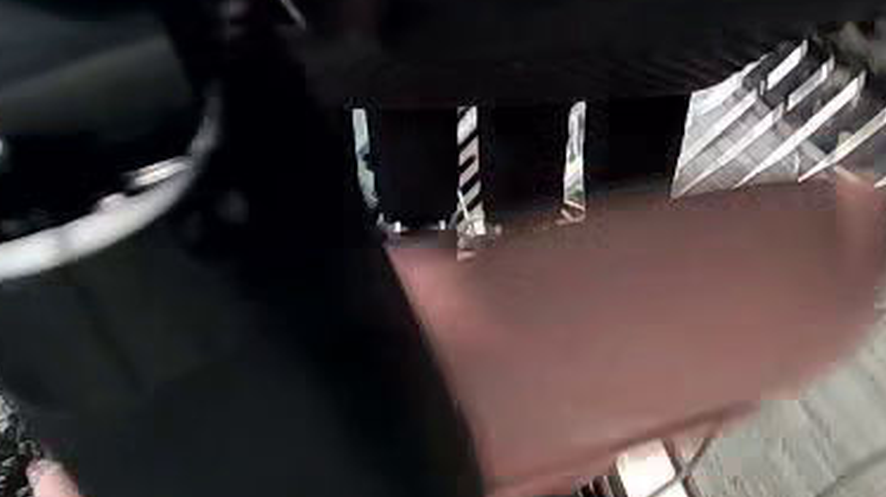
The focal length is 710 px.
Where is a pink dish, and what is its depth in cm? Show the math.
Pixel: (650, 323)
Opposite edges: (633, 201), (684, 432)
Apparent size = √((684 − 633)² + (432 − 201)²) = 237 px
True size ≈ 2.8 cm
Depth = focal length × true size / apparent size = 710 × 2.8 / 237 = 8.4 cm
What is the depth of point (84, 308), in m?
0.05
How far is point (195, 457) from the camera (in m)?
0.06
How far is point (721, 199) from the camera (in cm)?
8.0
